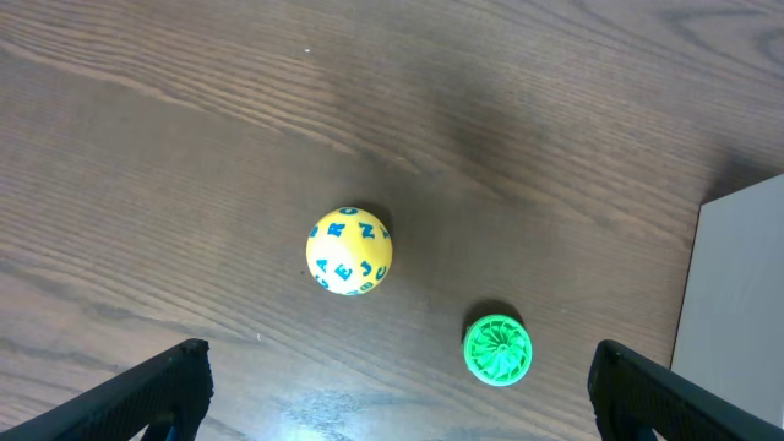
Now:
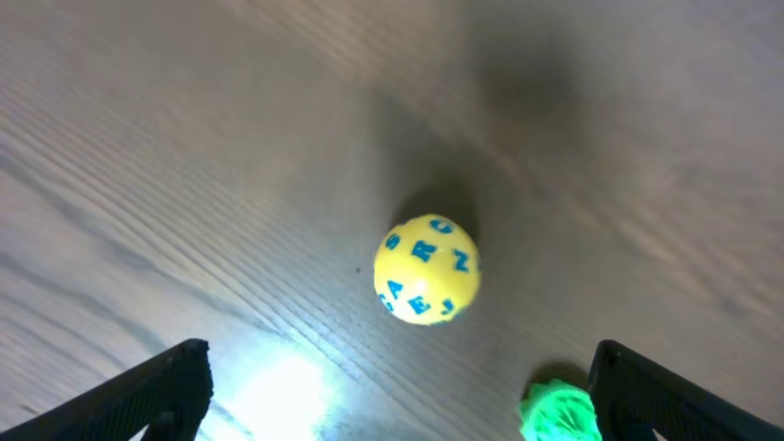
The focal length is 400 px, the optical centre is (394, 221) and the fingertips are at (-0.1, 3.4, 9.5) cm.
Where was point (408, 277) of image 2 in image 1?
[329, 252]
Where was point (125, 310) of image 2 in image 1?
[114, 357]
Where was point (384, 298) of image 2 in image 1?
[318, 277]
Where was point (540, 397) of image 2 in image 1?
[470, 330]
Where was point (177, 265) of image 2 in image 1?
[151, 307]
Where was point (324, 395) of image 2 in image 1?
[296, 383]
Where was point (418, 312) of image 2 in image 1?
[345, 279]
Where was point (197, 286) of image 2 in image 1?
[172, 320]
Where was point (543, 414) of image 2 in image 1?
[475, 342]
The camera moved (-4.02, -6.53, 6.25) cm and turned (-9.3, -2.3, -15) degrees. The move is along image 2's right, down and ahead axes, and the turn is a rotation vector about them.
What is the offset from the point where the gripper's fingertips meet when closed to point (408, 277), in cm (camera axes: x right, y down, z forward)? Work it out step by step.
In image 1: (329, 252)
Lens distortion: small
With the camera's turn undone = (329, 252) rotated by (9.3, 2.3, 15) degrees = (348, 172)
Disparity in y = 172 - 277 = -105 px
Pixels from centre = 172 - 221 = -49 px
Depth = (focal length * move down - pixels from centre * move ahead) / disparity = (400 * (-6.53) - (-49) * 6.25) / (-105) = (-2612 - (-306.25)) / (-105) = -2305.75 / (-105) = 22.0 cm
Right of the camera = (x - centre x) * depth / focal length = (408 - 394) * 22.0 / 400 = 0.8 cm
Down from the camera = (y - centre y) * depth / focal length = (277 - 221) * 22.0 / 400 = 3.1 cm
Offset = (right, down, depth) - fingertips = (0.8, 3.1, 22.0) - (-0.1, 3.4, 9.5) = (0.9, -0.3, 12.5) cm
Between the fingers? no
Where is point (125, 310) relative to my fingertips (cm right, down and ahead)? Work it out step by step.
In image 1: (114, 357)
Lens distortion: small
With the camera's turn undone = (114, 357) rotated by (9.3, 2.3, 15) degrees = (128, 216)
Disparity in y = 216 - 310 = -94 px
Pixels from centre = 216 - 221 = -5 px
Depth = (focal length * move down - pixels from centre * move ahead) / disparity = (400 * (-6.53) - (-5) * 6.25) / (-94) = (-2612 - (-31.25)) / (-94) = -2580.75 / (-94) = 27.5 cm
Right of the camera ≈ -18.8 cm
Down from the camera ≈ 6.2 cm
Offset = (right, down, depth) - fingertips = (-18.8, 6.2, 27.5) - (-0.1, 3.4, 9.5) = (-18.7, 2.8, 18.0) cm
Between the fingers? no
